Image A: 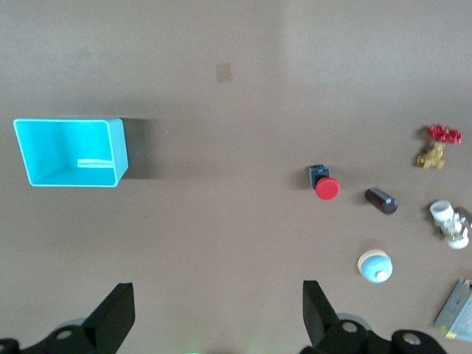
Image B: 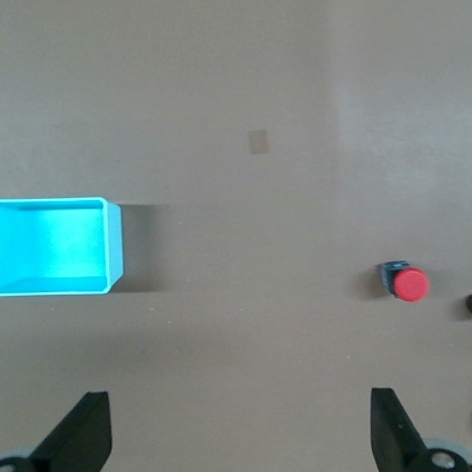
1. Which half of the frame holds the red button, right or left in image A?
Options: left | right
right
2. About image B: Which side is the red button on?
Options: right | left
right
